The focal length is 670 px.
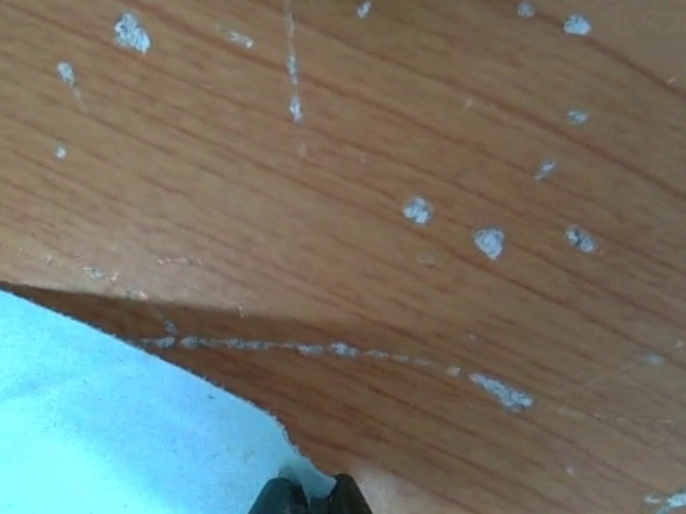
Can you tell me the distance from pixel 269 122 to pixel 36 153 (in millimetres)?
39

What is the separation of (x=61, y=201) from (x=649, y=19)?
0.308 feet

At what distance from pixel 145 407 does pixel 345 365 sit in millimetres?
35

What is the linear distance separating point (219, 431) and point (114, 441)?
0.02 metres

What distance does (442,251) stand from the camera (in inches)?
4.16

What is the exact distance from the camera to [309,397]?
0.11m

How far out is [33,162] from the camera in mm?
106

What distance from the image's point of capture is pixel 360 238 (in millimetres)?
106

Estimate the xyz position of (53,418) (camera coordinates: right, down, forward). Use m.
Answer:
(-0.050, 0.028, 0.111)

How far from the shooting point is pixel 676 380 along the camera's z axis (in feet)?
0.35

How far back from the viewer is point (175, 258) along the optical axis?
10.7cm

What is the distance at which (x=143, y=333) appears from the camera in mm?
110

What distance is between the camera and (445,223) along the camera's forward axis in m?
0.10

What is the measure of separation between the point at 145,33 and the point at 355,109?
3.5 centimetres

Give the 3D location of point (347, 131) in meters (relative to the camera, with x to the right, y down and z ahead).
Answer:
(0.001, -0.019, 0.103)

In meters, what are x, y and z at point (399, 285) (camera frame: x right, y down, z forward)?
(0.009, 0.005, 0.107)

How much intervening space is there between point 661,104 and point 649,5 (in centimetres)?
1.4

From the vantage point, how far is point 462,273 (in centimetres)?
10.6
